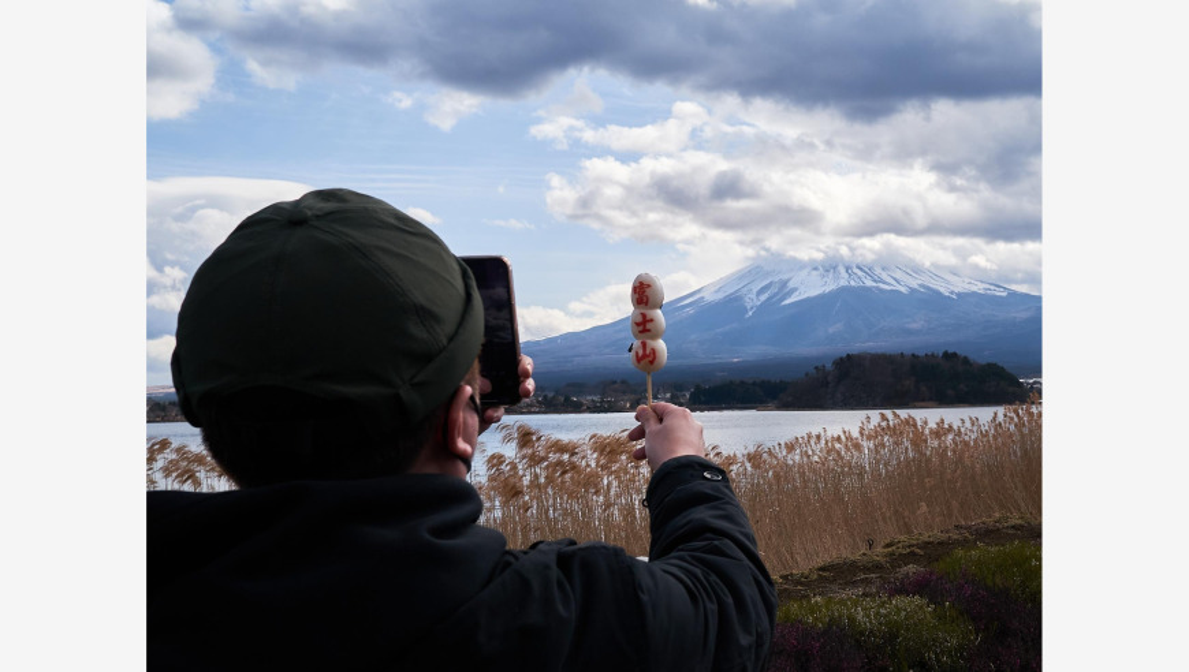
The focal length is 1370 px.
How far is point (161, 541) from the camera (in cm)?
119.6
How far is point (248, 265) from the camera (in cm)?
121.4
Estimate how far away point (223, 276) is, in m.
1.22
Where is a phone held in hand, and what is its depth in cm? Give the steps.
Pixel: (498, 329)
Endpoints: (491, 256), (506, 404)
Apparent size = sqrt((506 - 491)^2 + (404 - 256)^2) = 149 px
Physical size: about 14.6 cm
Distance from the camera = focal length * physical size / apparent size = 1370 * 14.6 / 149 = 134.2 cm
